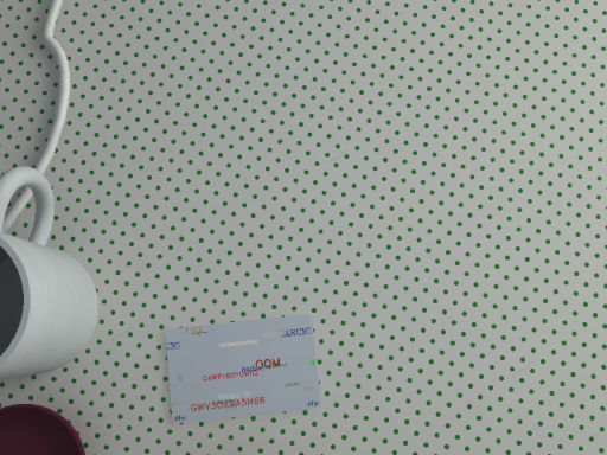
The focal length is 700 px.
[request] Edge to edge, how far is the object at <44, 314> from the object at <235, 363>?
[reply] 0.042 m
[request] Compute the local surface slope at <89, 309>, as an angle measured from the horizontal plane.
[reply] 90°
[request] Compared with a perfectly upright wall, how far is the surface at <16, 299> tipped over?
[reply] 90°
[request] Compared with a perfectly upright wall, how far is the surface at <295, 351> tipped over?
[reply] 90°
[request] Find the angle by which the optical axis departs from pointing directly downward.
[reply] 8°
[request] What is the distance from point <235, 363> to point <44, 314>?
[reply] 0.120 m
